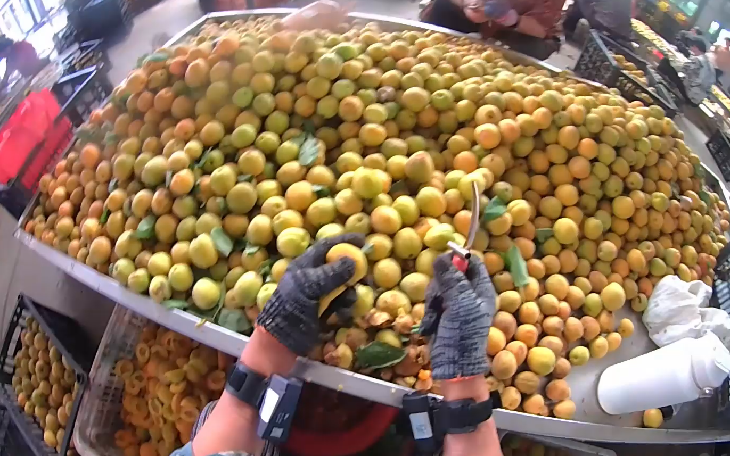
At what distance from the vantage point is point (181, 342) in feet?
1.942

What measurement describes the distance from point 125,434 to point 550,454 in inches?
42.95

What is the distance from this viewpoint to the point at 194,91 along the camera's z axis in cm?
55.7

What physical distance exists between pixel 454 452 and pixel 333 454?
0.443 meters

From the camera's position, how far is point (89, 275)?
42.5 cm

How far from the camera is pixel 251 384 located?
0.956 ft

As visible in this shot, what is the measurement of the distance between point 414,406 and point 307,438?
0.454 meters

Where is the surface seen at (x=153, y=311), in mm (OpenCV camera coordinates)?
(-322, 112, 409)

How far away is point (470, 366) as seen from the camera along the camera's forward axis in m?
0.286

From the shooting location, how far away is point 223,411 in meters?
0.281

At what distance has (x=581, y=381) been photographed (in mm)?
416

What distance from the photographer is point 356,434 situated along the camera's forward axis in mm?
590

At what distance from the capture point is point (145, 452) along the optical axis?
49.9 centimetres

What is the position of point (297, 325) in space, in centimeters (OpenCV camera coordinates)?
(-6.9, 9.8, 31.7)

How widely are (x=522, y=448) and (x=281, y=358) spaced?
1.914 ft

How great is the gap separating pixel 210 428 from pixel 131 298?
27.3 centimetres

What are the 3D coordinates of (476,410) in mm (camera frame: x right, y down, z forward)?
(113, 179, 276)
